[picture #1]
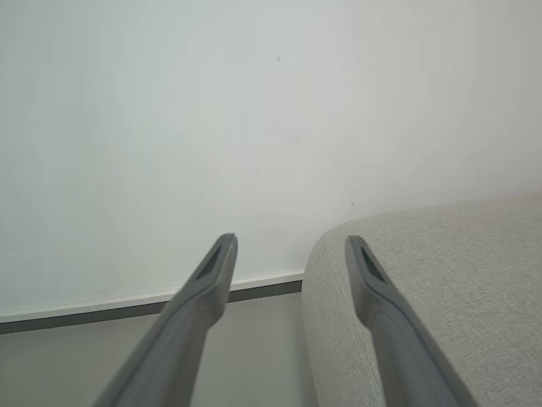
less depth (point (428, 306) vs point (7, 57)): point (428, 306)
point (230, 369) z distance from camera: 59.9cm
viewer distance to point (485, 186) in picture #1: 67.7cm
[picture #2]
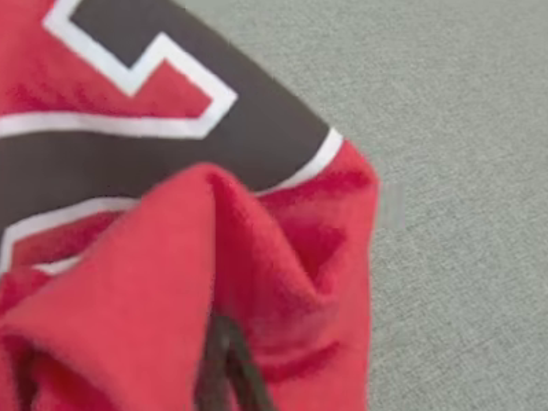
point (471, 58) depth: 33.2cm
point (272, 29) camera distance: 28.0cm
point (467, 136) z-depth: 28.9cm
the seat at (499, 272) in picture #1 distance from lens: 25.6cm
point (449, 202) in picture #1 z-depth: 69.2cm
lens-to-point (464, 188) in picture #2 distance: 26.8cm
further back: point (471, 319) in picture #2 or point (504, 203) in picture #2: point (504, 203) in picture #2
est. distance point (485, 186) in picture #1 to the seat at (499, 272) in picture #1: 54.5cm
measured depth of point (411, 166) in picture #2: 26.0cm
